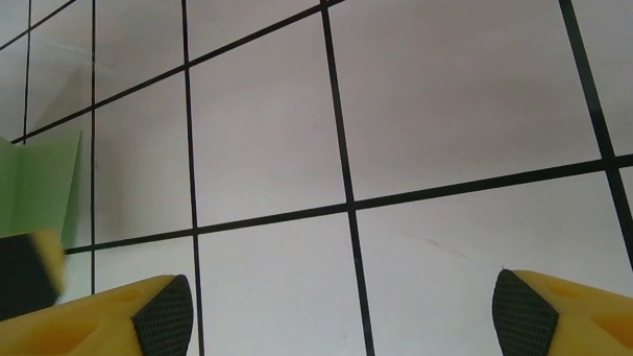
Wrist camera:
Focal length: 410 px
Guess how far the green paper at (40, 169) is from the lens. Report lengths in cm.
32.7 cm.
What's the left-right separation from the fingertips to the green paper at (40, 169)? Report lengths in cm.
Left 23.8 cm.
